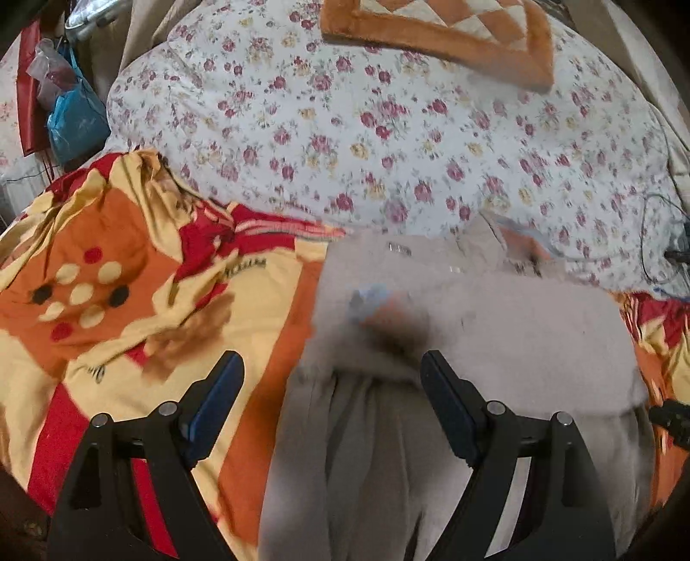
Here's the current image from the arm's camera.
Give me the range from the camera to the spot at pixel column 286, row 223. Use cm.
38.4 cm.
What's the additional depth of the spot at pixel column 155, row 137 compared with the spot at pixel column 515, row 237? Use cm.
6.6 cm.
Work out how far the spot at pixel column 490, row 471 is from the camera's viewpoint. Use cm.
4.5 cm.
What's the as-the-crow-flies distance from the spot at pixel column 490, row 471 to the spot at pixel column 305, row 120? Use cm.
42.8 cm.
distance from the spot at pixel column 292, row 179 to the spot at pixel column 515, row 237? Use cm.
33.6 cm.
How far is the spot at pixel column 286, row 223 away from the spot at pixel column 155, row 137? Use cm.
34.3 cm.
